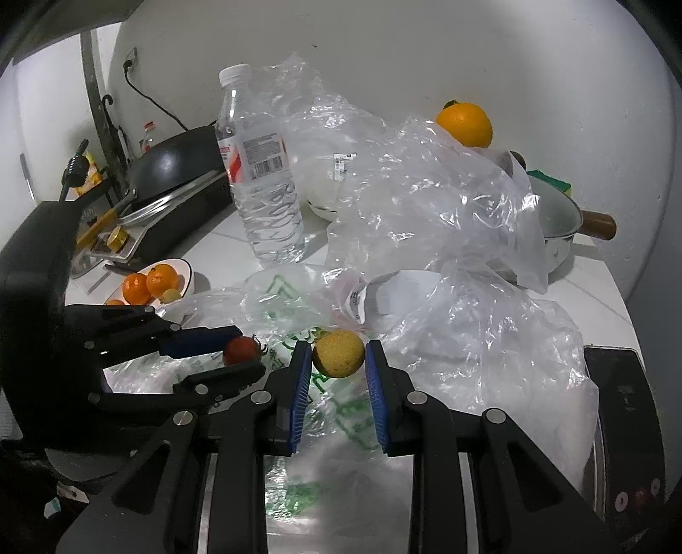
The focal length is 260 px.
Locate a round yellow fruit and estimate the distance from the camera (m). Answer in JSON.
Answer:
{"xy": [339, 353], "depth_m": 0.117}

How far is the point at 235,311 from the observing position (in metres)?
0.216

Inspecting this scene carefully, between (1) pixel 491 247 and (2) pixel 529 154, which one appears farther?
(2) pixel 529 154

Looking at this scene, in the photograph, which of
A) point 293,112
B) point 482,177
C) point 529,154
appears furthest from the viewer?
point 529,154

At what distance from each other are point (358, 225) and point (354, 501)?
0.177 meters

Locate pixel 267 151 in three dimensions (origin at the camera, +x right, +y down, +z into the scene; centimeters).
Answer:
(-6.5, -11.8, 21.8)

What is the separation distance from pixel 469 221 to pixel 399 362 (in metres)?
0.087

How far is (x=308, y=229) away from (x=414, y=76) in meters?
0.358

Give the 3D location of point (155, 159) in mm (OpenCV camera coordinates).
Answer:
(-366, -241, 396)

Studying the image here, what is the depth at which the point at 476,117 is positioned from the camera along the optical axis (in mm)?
296

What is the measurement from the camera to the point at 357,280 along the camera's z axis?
0.558 feet

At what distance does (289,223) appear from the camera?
268 millimetres

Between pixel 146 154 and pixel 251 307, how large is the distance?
0.487 m

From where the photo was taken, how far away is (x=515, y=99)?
12.13 inches

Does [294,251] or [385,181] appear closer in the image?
[385,181]

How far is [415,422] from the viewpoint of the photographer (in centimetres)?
7.0

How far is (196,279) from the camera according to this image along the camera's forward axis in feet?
1.039

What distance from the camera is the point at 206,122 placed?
59.6cm
